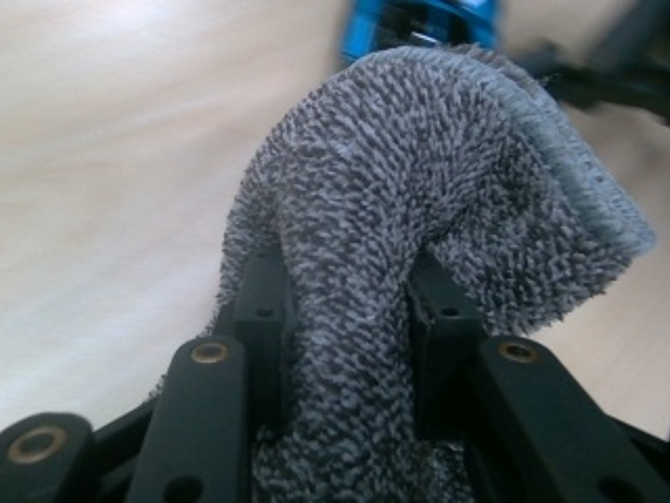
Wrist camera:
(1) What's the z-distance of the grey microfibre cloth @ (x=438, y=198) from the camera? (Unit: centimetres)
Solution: 8 cm
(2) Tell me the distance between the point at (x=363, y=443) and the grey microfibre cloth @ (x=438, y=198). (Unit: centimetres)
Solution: 4 cm
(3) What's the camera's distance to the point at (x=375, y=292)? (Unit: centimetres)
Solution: 7 cm
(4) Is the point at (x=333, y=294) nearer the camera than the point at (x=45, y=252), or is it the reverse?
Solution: The point at (x=333, y=294)
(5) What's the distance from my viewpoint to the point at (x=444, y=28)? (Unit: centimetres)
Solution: 18 cm
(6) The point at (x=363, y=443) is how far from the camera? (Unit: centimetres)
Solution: 7 cm
